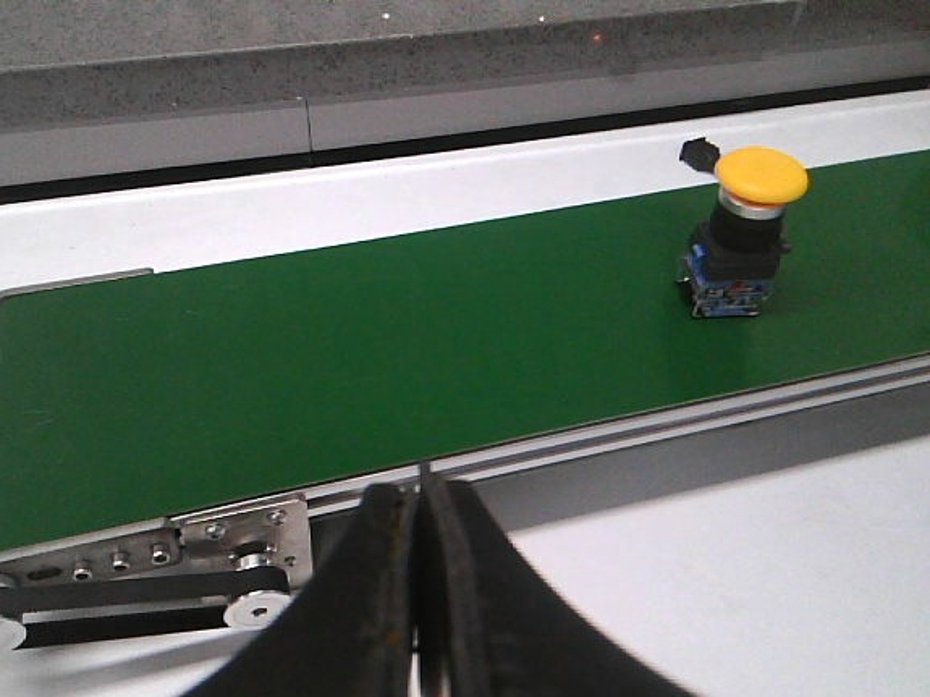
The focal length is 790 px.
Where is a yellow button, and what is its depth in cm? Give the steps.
Position in the image: (756, 173)
Edge pixels: (719, 161), (806, 190)
Span in the image = √((806 − 719)² + (190 − 161)²) = 92 px
True span ≈ 3.7 cm
Depth = focal length × true span / span in the image = 790 × 3.7 / 92 = 31.8 cm
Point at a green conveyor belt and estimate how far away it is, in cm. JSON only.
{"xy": [173, 392], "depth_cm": 35.0}
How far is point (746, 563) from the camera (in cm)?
36.9
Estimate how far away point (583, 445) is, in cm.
34.2
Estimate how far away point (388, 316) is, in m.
0.384
